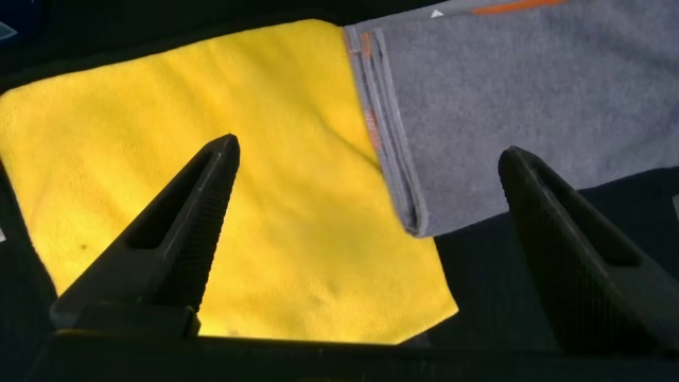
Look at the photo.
the spot at column 530, row 50/the spot at column 68, row 160 closer to camera:
the spot at column 68, row 160
measured distance the spot at column 401, row 160 to the spot at column 68, row 160:
0.242 meters
sensor-to-spot at column 371, row 226 distance:
0.277 meters
distance camera to the spot at column 401, row 160:
0.278 meters
d(the spot at column 418, row 237, the spot at column 371, row 226):
0.041 meters
